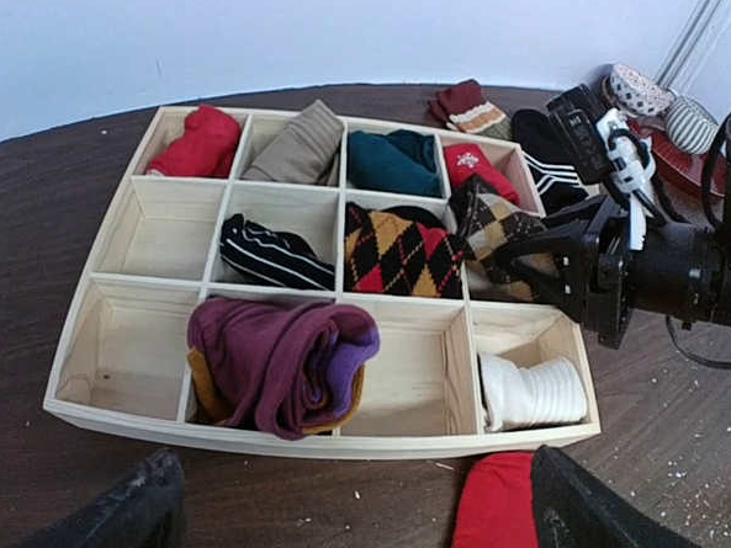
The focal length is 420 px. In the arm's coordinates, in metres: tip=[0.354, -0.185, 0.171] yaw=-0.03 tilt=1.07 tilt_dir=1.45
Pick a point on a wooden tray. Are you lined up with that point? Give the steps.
Wooden tray: pixel (118, 376)
Going straight down, the gripper lands at: (318, 504)
Offset right in the image ≈ -0.140 m
Offset up in the image ≈ 0.068 m
Image right, in the arm's axes = (cos(yaw), sin(yaw)) = (cos(-0.03), sin(-0.03)) = (1.000, -0.030)
Image up, in the arm's axes = (-sin(yaw), cos(yaw)) = (0.030, 1.000)
Move = offset right · image right + offset up · image up = -0.140 · (1.000, -0.030) + 0.068 · (0.030, 1.000) = (-0.138, 0.072) m
Target = tip + move = (0.354, -0.185) + (-0.138, 0.072) = (0.216, -0.113) m
Length of the move = √((-0.138)² + 0.072²) = 0.156 m
Lined up (within 0.02 m)? 0.156 ≥ 0.02, so no
